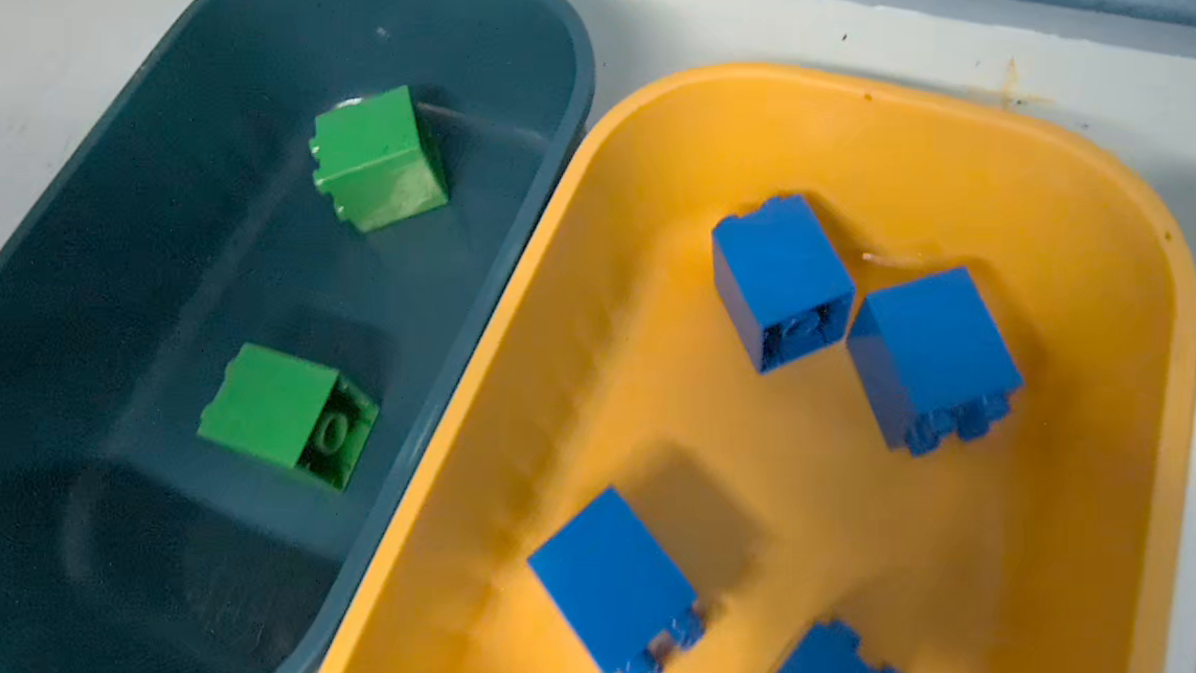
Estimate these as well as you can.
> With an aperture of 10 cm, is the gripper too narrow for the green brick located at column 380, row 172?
No
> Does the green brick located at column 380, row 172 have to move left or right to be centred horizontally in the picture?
right
